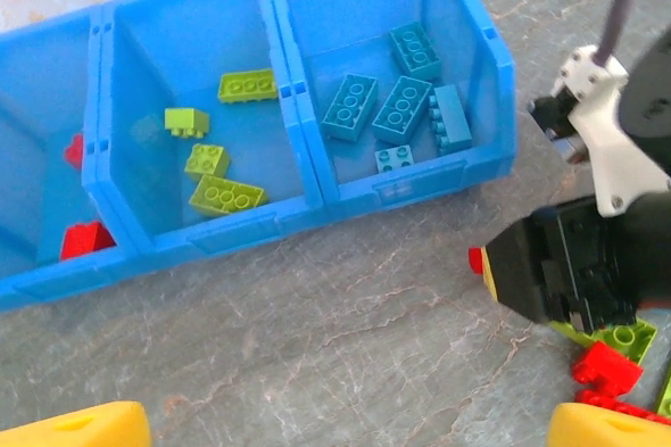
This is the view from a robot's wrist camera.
Operator: Project the fingertip-to-smaller red lego at pixel column 603, row 367 vector onto the approach axis: how long is it in cm? Number only.
Robot: 16.4
Operator: Does the smaller red lego at pixel column 603, row 367 appear on the right-hand side relative to the gripper? True or false?
Robot: true
